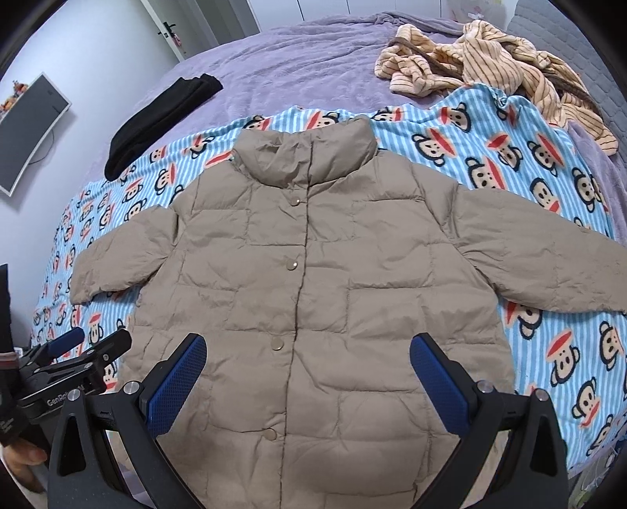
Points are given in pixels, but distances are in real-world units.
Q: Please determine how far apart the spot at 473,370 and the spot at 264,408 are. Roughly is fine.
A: 0.24m.
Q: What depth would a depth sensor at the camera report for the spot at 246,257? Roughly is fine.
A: 0.33m.
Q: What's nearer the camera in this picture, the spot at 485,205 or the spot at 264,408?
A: The spot at 264,408.
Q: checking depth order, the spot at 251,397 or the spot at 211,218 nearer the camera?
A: The spot at 251,397.
